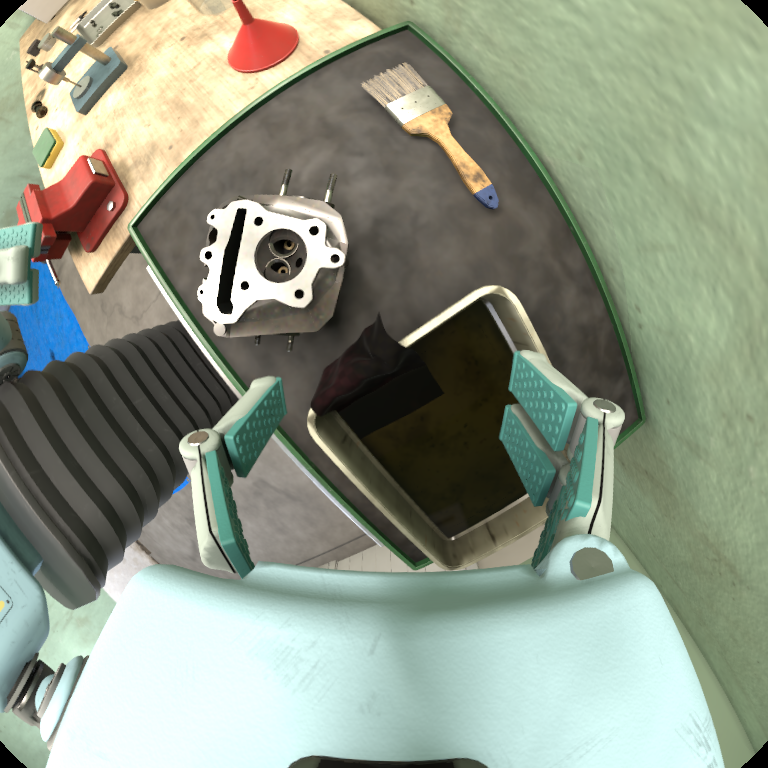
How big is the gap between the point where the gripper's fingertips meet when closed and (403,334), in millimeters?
230

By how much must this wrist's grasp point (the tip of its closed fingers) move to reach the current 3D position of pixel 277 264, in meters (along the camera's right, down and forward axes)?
(-0.102, -0.117, 0.132)

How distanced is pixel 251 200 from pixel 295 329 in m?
0.127

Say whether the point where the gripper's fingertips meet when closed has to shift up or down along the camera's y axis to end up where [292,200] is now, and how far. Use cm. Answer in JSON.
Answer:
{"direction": "up", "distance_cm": 16.6}

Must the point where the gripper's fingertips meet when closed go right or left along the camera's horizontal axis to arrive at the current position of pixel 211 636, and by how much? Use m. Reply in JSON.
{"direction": "left", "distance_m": 0.025}

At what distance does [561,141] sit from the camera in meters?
0.221

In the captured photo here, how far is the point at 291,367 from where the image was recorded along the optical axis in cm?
36.1

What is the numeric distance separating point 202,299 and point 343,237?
0.455 feet

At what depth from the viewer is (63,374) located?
291 millimetres

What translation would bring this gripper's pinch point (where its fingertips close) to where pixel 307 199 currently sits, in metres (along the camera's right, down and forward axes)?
(-0.070, -0.165, 0.102)

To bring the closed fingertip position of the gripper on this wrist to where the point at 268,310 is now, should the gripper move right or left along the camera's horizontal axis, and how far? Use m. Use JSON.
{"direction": "left", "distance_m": 0.106}

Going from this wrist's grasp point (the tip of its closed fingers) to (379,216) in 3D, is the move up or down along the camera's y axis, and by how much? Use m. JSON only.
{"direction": "up", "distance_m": 0.189}

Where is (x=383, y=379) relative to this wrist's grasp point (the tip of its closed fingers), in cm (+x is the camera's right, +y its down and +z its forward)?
(-0.5, -1.4, 22.5)

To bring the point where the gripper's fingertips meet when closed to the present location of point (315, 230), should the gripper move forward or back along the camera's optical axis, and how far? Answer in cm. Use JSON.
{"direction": "forward", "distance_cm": 12.0}

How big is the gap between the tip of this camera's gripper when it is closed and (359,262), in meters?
0.242

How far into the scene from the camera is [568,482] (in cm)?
6.7

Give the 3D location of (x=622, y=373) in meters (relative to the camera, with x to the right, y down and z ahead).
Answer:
(0.348, -0.015, 0.370)

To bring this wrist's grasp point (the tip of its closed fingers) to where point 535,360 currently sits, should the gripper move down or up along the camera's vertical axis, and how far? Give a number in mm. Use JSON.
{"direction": "up", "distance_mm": 18}

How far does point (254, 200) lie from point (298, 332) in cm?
13.1

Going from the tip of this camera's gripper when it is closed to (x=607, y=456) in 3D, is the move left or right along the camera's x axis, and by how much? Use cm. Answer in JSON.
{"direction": "right", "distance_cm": 5.0}
